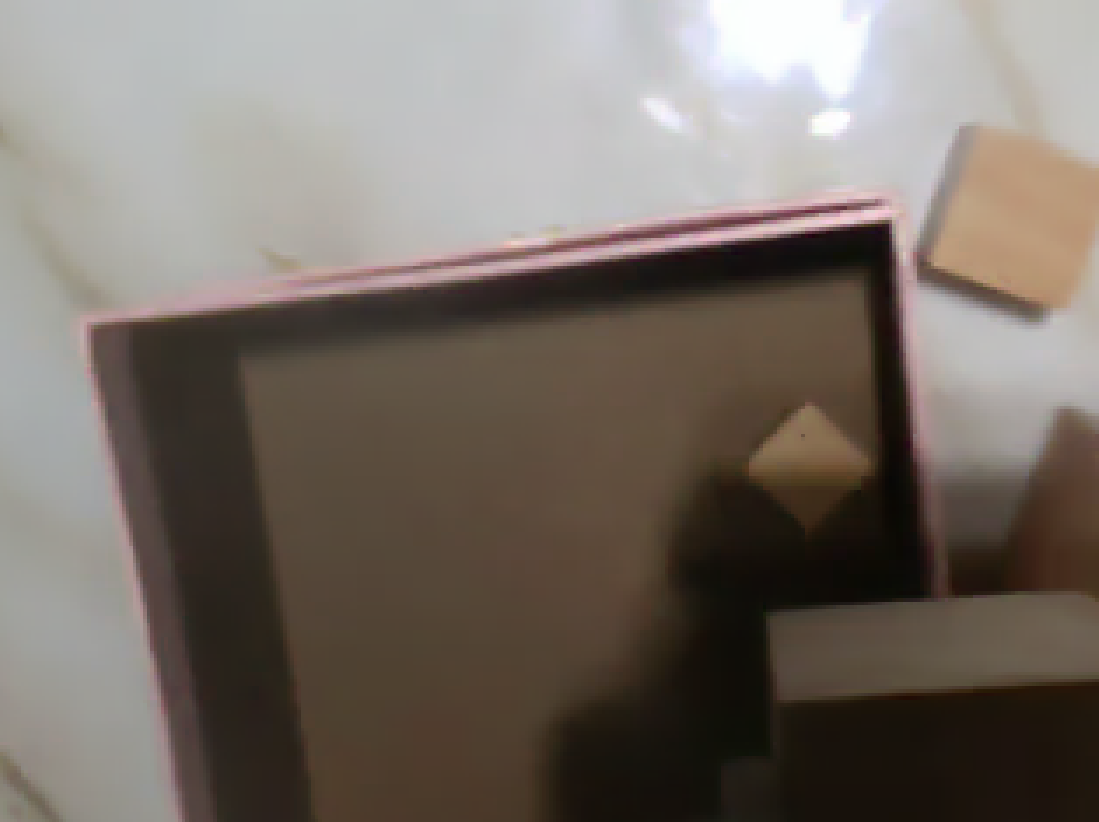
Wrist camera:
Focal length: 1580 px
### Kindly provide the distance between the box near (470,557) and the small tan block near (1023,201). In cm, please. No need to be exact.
14 cm.

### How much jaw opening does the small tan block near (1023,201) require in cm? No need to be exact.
3 cm.

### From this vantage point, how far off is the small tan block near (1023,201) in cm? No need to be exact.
31 cm.

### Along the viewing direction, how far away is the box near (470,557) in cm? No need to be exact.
35 cm.

